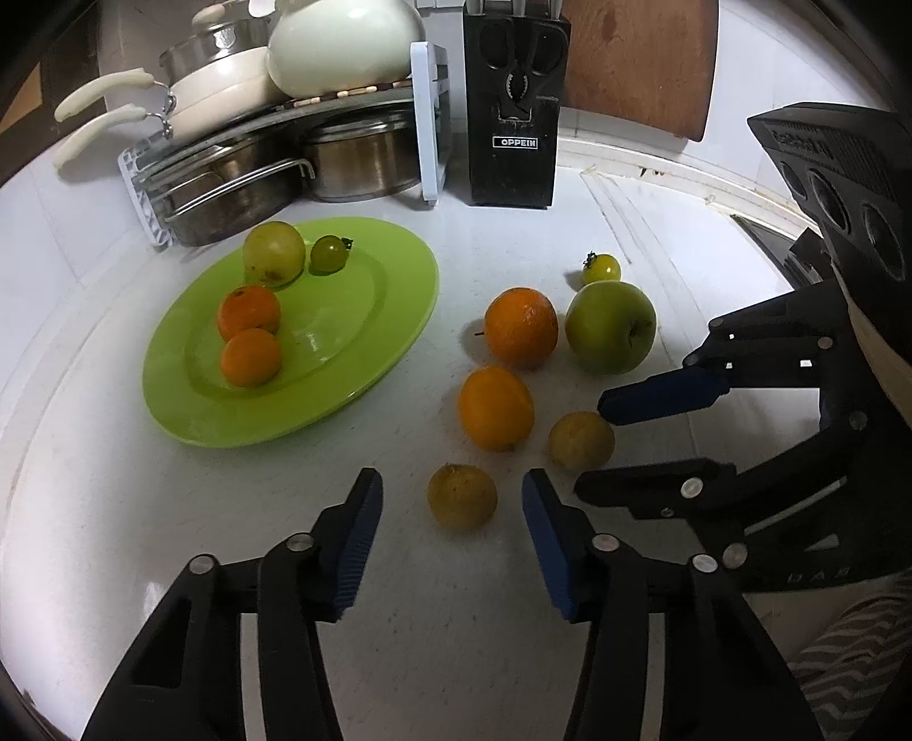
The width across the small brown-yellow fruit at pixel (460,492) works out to 26 millimeters.
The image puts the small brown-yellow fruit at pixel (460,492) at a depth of 126 millimeters.
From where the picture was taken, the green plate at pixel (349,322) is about 208 millimeters away.
